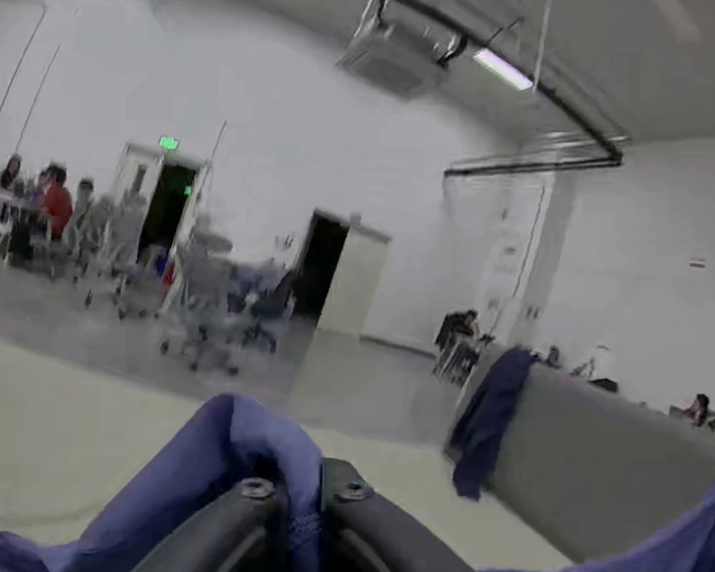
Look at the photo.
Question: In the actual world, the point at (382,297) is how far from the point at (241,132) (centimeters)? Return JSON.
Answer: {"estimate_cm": 418.9}

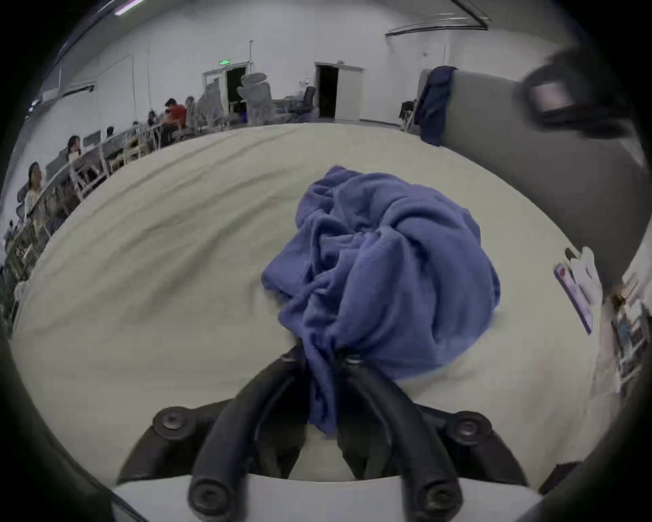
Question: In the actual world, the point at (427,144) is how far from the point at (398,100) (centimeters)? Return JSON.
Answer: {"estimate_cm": 765.2}

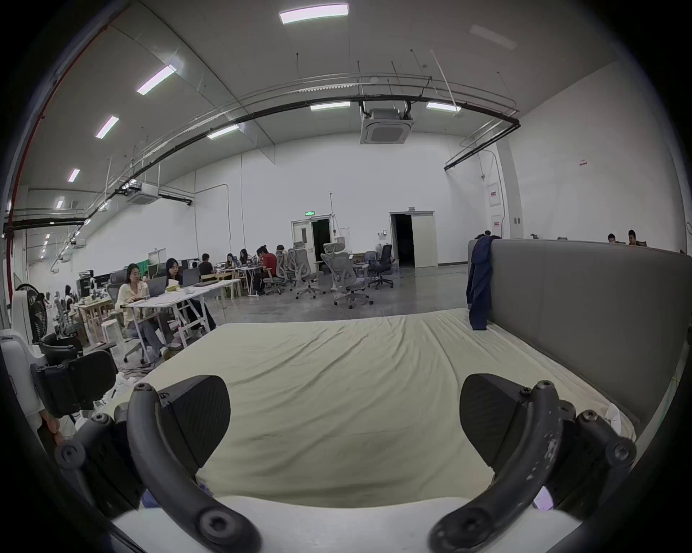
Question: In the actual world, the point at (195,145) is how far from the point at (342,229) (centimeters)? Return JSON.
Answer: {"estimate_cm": 650.2}

